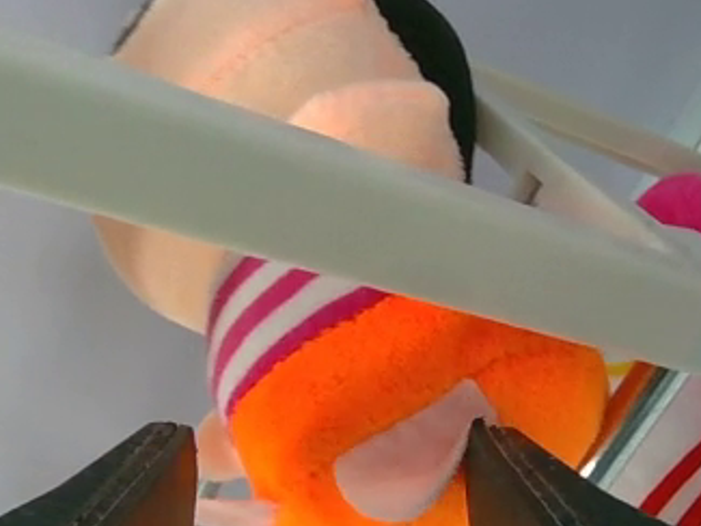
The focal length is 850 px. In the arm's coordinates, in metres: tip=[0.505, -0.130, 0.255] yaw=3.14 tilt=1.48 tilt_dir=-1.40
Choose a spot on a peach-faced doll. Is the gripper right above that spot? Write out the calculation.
Peach-faced doll: at (380, 414)
Spot straight below the gripper: (392, 446)
Gap right in the picture ≈ 0.002 m
Gap up in the picture ≈ 0.005 m
Picture right, in the arm's axes = (cos(yaw), sin(yaw)) = (cos(3.14), sin(3.14)) = (-1.000, 0.002)
Picture up, in the arm's axes = (-sin(yaw), cos(yaw)) = (-0.002, -1.000)
Move = gap right · picture right + gap up · picture up = 0.002 · (-1.000, 0.002) + 0.005 · (-0.002, -1.000) = (-0.002, -0.005) m
Target = tip + move = (0.505, -0.130) + (-0.002, -0.005) = (0.503, -0.135) m
Distance to move = √((-0.002)² + (-0.005)²) = 0.005 m
Lined up (within 0.02 m)? 0.005 < 0.02, so yes
